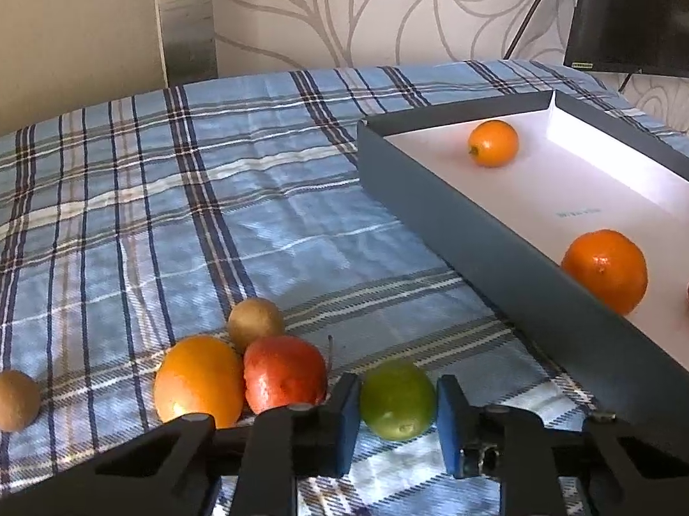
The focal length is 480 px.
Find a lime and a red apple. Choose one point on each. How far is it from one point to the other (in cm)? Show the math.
Lime: at (398, 400), depth ≈ 14.2 cm
Red apple: at (284, 374), depth ≈ 14.7 cm
Gap across the image ≈ 3.7 cm
Depth gap = 14.7 - 14.2 = 0.5 cm
Distance = sqrt(gap across the image^2 + depth gap^2) = sqrt(3.7^2 + 0.5^2) = 3.7 cm
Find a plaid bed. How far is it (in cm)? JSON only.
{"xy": [158, 207], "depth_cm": 25.3}
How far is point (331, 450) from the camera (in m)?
0.10
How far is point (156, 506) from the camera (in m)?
0.06
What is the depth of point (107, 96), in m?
0.38
